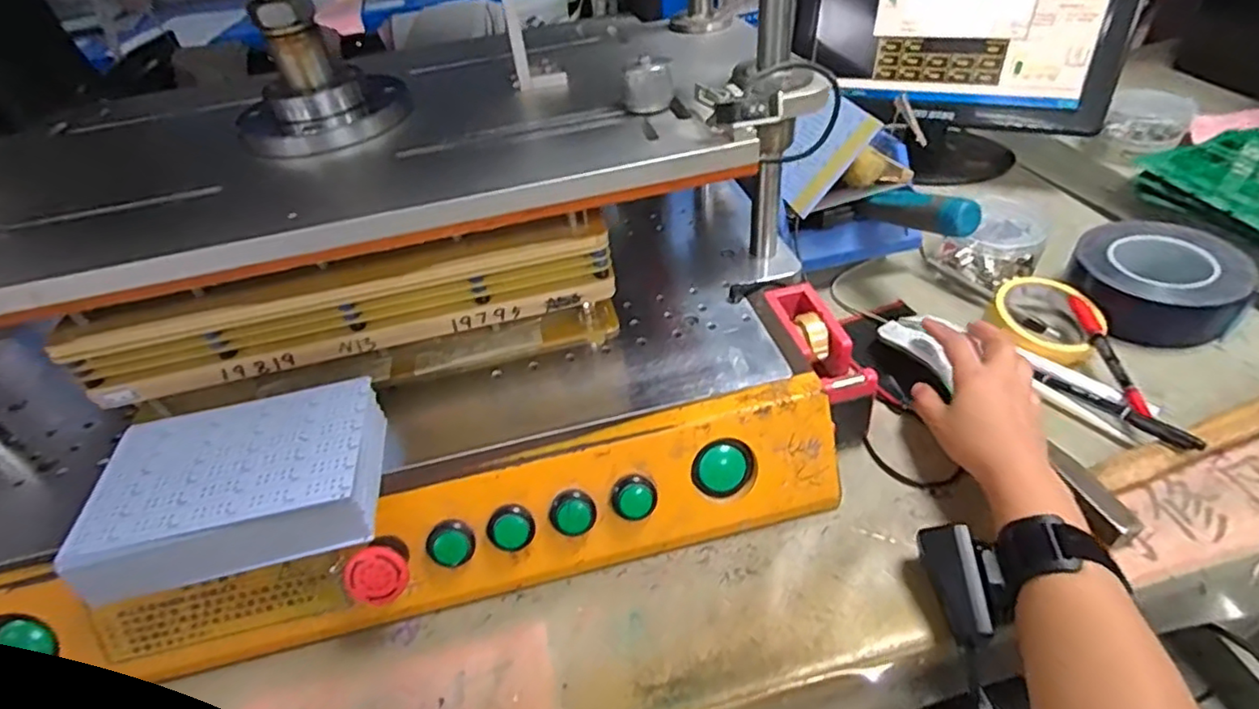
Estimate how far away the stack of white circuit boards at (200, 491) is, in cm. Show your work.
Endpoints: (59, 547), (381, 475)
True size: about 21.9 cm
Size in the image = sqrt((381 - 59)^2 + (547 - 475)^2) = 330 px
Focal length: about 610 px
Distance from the camera = focal length * true size / size in the image = 610 * 21.9 / 330 = 40.5 cm
